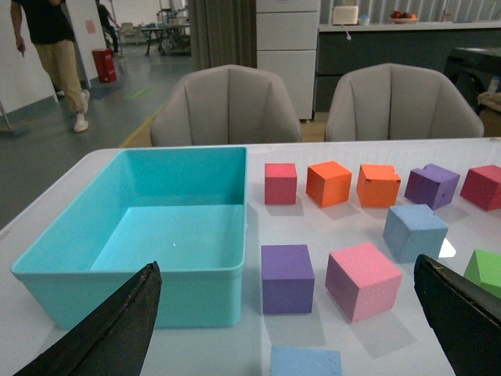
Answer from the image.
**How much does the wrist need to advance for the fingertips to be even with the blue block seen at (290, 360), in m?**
approximately 0.082 m

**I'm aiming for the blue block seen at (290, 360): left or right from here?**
right

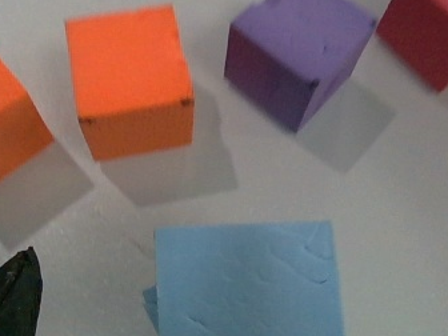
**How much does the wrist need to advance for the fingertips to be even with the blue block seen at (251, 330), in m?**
approximately 0.035 m

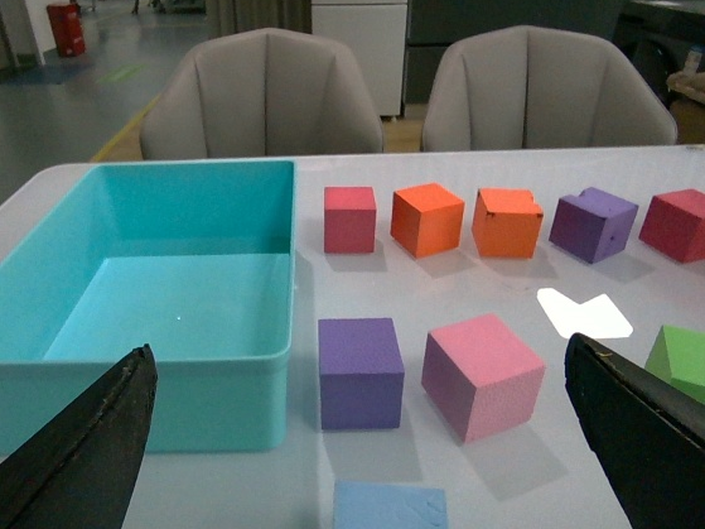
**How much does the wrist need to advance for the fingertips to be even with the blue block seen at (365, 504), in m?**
approximately 0.082 m

